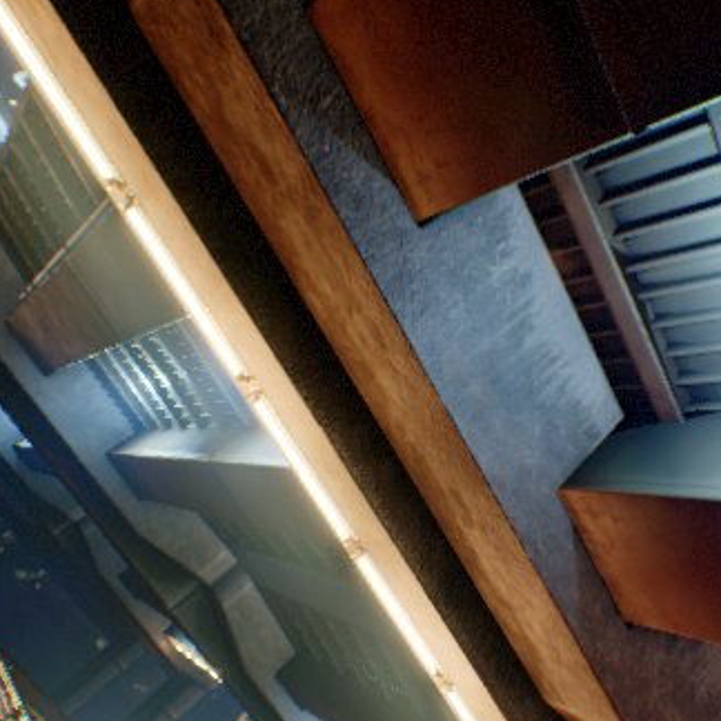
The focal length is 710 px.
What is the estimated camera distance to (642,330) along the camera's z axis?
7.35m

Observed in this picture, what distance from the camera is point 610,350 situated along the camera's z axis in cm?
834

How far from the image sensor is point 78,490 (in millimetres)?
27370

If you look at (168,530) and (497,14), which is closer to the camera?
(497,14)

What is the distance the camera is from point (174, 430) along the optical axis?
2360 cm

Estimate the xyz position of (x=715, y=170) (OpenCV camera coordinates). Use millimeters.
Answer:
(3161, -1679, 6125)

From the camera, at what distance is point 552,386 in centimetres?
785

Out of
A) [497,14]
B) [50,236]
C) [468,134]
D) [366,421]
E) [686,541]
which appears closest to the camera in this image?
[497,14]

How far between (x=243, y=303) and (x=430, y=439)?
241 centimetres

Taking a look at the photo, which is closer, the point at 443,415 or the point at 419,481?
the point at 443,415

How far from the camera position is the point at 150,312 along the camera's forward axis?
1456cm

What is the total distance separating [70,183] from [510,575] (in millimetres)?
15020

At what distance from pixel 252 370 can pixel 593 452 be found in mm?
4088

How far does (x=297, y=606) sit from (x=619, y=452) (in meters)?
22.1

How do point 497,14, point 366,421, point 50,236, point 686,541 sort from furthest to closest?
1. point 50,236
2. point 366,421
3. point 686,541
4. point 497,14

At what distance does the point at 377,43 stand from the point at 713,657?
28.4 feet

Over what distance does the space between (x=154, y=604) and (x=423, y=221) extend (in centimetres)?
4507

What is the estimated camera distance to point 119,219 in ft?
42.5

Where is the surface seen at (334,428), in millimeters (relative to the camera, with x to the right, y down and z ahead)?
(-253, 781, 8020)

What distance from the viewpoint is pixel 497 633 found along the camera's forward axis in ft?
29.3

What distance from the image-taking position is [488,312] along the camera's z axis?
744 cm

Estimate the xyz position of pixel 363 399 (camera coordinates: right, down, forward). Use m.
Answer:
(0.07, 0.47, 8.22)

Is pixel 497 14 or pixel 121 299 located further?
pixel 121 299
